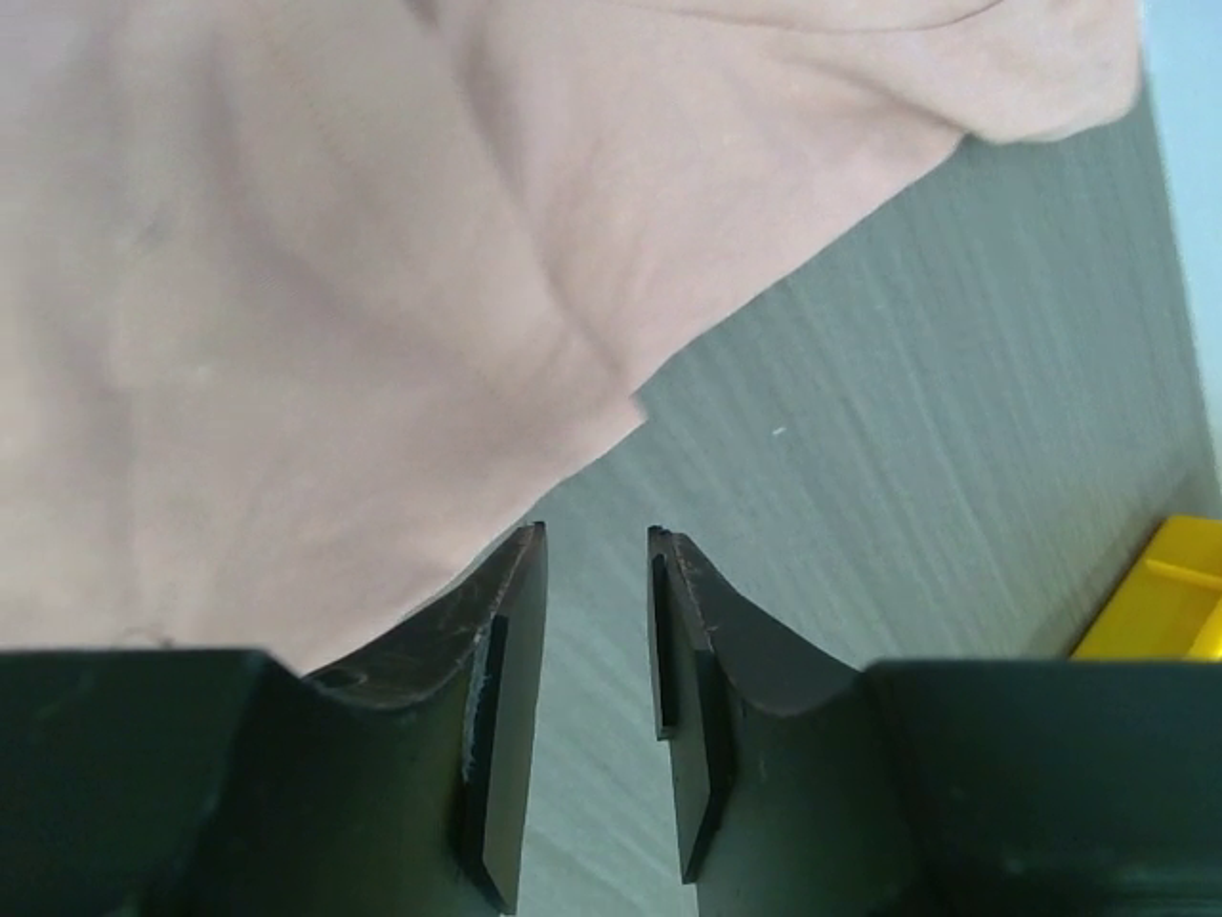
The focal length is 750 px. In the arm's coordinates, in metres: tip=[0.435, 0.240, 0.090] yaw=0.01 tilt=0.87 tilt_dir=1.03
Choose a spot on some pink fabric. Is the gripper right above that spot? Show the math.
Pink fabric: pixel (354, 266)
Going straight down, the gripper lands at: (488, 495)
Offset right in the image ≈ -0.031 m
Offset up in the image ≈ 0.057 m
Image right, in the arm's axes = (cos(yaw), sin(yaw)) = (cos(0.01), sin(0.01)) = (1.000, 0.010)
Image up, in the arm's axes = (-sin(yaw), cos(yaw)) = (-0.010, 1.000)
Move = offset right × image right + offset up × image up = -0.031 × (1.000, 0.010) + 0.057 × (-0.010, 1.000) = (-0.032, 0.057) m
New position = tip + move = (0.435, 0.240) + (-0.032, 0.057) = (0.403, 0.297) m
Distance to move = √((-0.032)² + 0.057²) = 0.065 m
Lined up (within 0.02 m)? 0.065 ≥ 0.02, so no
